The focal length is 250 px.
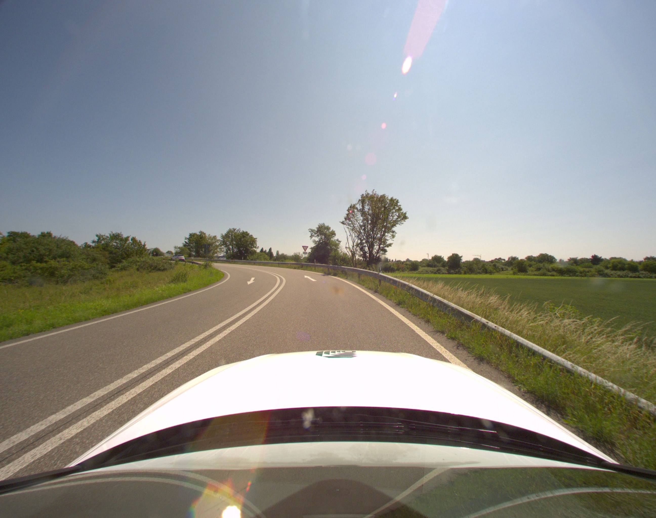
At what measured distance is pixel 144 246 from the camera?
4634 cm

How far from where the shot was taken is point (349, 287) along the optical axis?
12.3 meters

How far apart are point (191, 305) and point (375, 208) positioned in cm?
1880

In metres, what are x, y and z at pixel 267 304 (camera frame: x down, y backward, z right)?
(1.54, -8.06, -2.14)

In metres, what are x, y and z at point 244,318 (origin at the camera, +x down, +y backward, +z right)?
(1.55, -6.34, -2.27)

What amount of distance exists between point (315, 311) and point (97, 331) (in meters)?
5.10

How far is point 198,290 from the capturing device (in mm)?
12683

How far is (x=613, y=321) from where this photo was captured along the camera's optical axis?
44.6ft

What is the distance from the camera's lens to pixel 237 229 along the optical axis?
200ft

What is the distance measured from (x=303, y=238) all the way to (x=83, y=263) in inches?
801

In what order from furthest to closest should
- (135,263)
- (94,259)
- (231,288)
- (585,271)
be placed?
1. (585,271)
2. (135,263)
3. (94,259)
4. (231,288)

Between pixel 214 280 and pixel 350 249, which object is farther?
pixel 350 249

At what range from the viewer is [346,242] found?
3090 cm

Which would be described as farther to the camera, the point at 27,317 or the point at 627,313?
the point at 627,313

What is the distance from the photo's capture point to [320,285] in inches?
531

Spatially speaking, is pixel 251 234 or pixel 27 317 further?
pixel 251 234

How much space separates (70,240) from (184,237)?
44986 mm

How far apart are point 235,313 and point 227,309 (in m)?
0.70

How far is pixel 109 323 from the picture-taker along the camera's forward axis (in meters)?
6.27

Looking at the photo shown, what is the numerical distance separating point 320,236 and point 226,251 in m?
34.3

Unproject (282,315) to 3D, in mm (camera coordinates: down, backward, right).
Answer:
(1537, -6591, -1349)

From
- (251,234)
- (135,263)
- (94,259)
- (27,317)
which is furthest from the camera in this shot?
(251,234)

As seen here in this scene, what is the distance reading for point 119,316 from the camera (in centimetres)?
708
